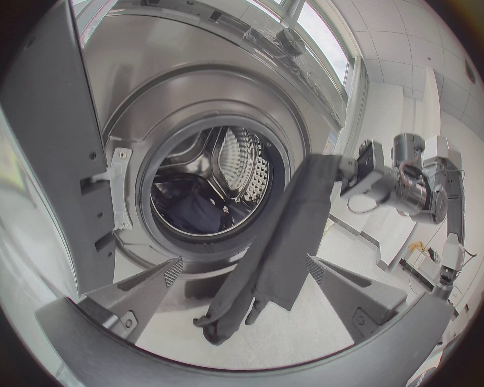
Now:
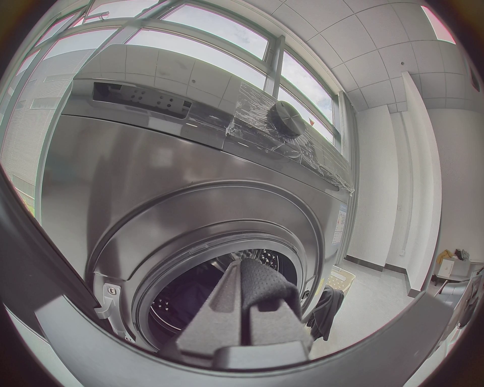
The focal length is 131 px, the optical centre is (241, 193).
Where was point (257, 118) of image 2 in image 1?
[268, 33]
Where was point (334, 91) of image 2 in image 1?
[352, 54]
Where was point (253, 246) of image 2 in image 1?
[252, 127]
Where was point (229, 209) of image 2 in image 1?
[238, 91]
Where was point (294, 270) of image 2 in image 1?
[284, 172]
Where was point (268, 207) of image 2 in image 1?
[268, 101]
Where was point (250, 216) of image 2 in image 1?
[254, 103]
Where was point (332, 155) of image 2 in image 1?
[329, 87]
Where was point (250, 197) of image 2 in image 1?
[255, 87]
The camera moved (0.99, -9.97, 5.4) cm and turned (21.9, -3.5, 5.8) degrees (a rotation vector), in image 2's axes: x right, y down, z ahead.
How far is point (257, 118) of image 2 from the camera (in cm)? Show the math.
Match in image 1: (268, 33)
Lens distortion: too large to triangulate
Depth by eye ≈ 14.8 cm
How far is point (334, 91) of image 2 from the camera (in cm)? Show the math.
Match in image 1: (352, 54)
Lens distortion: too large to triangulate
Depth by eye ≈ 165.9 cm
